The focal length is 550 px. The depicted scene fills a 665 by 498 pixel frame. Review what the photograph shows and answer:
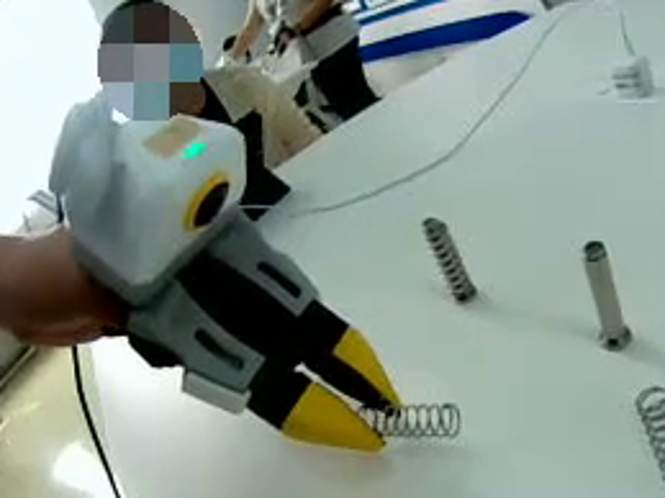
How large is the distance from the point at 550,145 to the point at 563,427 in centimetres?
32.2

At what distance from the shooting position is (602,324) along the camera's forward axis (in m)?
0.236

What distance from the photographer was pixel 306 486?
0.271m

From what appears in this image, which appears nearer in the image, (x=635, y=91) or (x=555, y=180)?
(x=555, y=180)

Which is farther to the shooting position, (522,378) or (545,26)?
(545,26)

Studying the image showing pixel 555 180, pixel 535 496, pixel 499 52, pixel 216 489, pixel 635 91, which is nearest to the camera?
pixel 535 496

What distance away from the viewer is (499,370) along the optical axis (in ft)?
0.878

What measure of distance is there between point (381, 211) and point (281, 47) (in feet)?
7.455

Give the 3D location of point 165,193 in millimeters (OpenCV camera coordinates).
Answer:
(-64, -22, 197)

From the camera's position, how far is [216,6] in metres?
4.466

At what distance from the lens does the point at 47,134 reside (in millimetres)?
3858

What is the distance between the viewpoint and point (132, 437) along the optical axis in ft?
1.382

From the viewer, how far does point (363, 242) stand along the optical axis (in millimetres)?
483

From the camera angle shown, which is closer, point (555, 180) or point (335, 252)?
point (555, 180)

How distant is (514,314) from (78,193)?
0.237 metres

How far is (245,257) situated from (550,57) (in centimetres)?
65.1

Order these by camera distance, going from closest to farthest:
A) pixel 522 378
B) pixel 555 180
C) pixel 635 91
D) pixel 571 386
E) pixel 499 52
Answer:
pixel 571 386 → pixel 522 378 → pixel 555 180 → pixel 635 91 → pixel 499 52

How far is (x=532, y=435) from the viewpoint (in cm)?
22.2

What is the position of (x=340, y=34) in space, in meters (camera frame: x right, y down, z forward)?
(-0.016, -1.063, 2.570)

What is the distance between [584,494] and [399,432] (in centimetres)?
10.1

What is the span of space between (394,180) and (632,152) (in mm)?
254

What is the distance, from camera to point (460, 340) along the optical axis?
0.304m

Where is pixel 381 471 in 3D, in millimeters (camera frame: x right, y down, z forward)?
(21, 110, 253)
